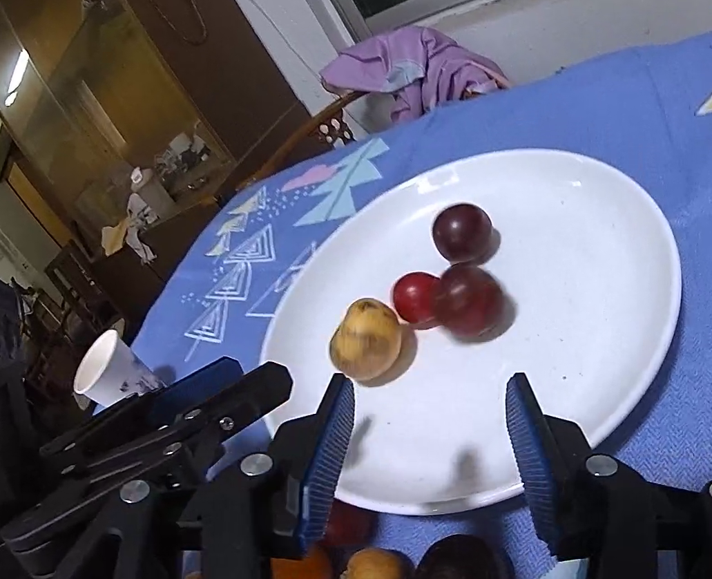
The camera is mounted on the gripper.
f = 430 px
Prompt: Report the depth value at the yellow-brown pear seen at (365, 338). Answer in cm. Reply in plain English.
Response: The yellow-brown pear seen at (365, 338) lies at roughly 22.5 centimeters from the camera.

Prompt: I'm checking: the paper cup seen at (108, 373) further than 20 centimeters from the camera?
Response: yep

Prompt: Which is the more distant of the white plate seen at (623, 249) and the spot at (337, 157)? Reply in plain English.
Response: Between the white plate seen at (623, 249) and the spot at (337, 157), the one lying at greater depth is the spot at (337, 157).

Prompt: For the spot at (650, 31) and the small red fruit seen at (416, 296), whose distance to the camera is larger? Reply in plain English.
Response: From the camera's viewpoint, the farther of the spot at (650, 31) and the small red fruit seen at (416, 296) is the spot at (650, 31).

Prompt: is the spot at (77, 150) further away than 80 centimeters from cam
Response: yep

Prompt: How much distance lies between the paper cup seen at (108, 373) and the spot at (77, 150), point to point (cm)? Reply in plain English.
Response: The spot at (77, 150) lies at a distance from the paper cup seen at (108, 373) of about 170.6 centimeters.

